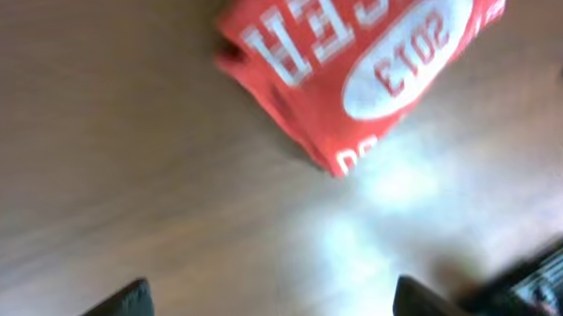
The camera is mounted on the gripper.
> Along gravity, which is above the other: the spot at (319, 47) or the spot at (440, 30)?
the spot at (440, 30)
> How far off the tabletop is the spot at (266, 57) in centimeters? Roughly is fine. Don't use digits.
three centimetres
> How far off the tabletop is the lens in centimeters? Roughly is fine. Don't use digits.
twenty-eight centimetres
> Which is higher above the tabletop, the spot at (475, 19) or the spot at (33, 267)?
the spot at (475, 19)
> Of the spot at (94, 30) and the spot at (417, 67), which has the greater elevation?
the spot at (417, 67)
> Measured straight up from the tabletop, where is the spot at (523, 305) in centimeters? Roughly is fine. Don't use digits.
five centimetres
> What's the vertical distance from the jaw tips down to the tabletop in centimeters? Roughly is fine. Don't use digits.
twenty centimetres
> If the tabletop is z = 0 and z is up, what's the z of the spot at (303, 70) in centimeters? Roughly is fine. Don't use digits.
three centimetres
